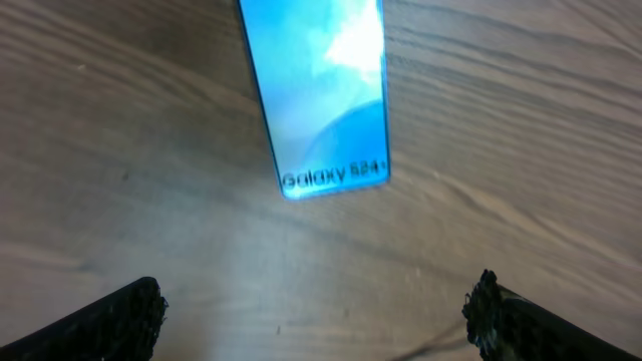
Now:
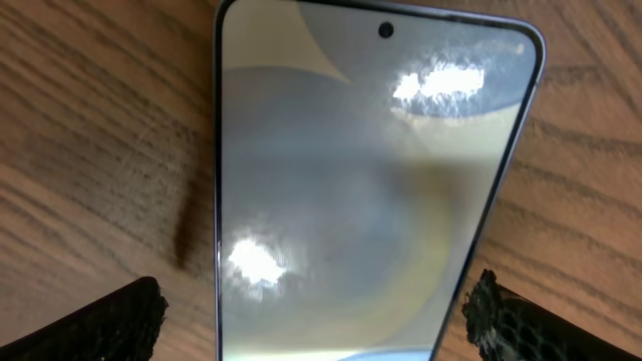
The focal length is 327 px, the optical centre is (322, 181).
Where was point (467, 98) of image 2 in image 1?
out of view
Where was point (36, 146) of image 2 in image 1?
[151, 34]
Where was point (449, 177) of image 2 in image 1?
out of view
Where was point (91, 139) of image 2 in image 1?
[176, 22]
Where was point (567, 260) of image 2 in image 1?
[445, 28]
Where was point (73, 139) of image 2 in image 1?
[168, 25]
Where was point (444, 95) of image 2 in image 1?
out of view
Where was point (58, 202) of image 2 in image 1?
[167, 65]
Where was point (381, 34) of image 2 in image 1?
out of view
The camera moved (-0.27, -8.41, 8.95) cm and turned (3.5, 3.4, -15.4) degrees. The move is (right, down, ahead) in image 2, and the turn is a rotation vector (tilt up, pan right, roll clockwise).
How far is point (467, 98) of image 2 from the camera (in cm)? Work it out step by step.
In image 1: out of view, so can't triangulate
Depth by eye ≈ 8.3 cm
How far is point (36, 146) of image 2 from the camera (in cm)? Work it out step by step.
In image 1: (151, 34)
Lens distortion: small
Without the rotation = (151, 34) rotated by (-3.5, -3.4, 15.4) degrees = (174, 11)
Disparity in x = 174 − 36 = 138 px
Pixels from centre = 174 − 322 = -148 px
Depth = (focal length × move right − pixels from centre × move ahead) ÷ disparity = (327 × (-0.27) − (-148) × 8.95) ÷ 138 = (-88.29 − (-1324.6)) ÷ 138 = 1236.31 ÷ 138 = 9.0 cm
